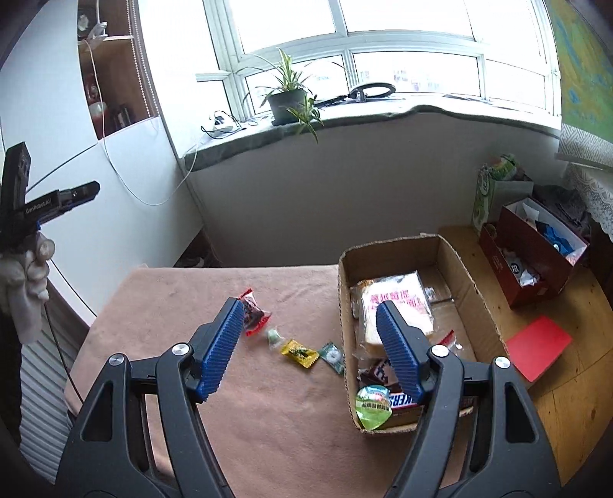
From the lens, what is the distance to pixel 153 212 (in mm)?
691

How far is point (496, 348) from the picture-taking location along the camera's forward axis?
0.176 meters

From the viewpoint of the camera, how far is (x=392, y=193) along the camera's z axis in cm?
75.9

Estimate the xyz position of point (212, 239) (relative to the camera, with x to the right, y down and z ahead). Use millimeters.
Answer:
(-430, -13, 1013)

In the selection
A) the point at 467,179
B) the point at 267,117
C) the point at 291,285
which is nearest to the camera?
the point at 291,285

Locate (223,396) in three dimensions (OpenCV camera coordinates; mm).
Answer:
(-114, 209, 255)

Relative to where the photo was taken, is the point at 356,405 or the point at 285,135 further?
the point at 285,135

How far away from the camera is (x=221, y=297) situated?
415 mm

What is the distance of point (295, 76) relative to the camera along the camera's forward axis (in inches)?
25.42

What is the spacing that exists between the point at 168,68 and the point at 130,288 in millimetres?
865

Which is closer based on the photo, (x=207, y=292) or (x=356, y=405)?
(x=356, y=405)

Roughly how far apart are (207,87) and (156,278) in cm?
111.7

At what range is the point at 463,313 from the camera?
0.863 ft

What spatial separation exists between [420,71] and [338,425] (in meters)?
1.634

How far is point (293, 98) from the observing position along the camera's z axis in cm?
67.0

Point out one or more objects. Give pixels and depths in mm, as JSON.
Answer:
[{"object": "red-edged packet", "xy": [255, 312], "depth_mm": 338}, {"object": "yellow packet", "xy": [301, 353], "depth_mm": 291}, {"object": "small pale candy", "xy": [274, 337], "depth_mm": 317}, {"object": "green packet", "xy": [332, 356], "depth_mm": 280}, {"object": "open cardboard box", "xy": [456, 261], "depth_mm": 284}, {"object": "table", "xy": [161, 307], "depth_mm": 420}]

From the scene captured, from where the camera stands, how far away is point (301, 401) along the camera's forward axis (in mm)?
240

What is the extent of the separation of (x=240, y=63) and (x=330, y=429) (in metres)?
1.685
